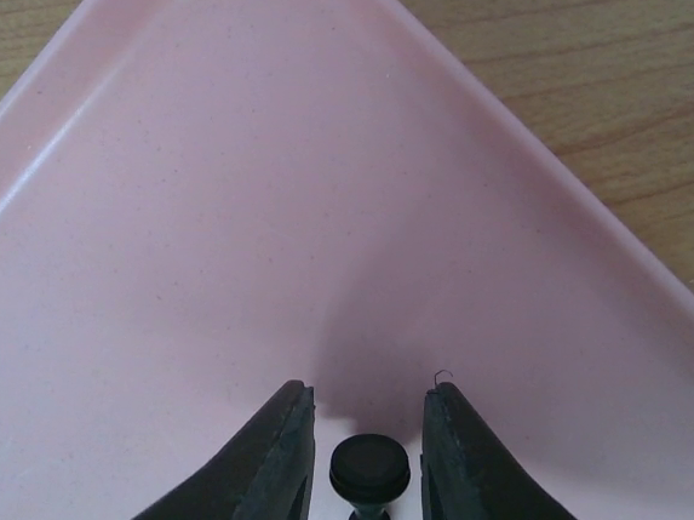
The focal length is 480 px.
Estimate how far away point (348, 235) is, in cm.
10.0
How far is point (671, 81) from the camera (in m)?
0.089
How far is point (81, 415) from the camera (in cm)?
11.3
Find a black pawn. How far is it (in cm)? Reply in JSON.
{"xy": [371, 466], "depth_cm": 9.1}
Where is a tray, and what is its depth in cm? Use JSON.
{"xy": [250, 186], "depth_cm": 10.4}
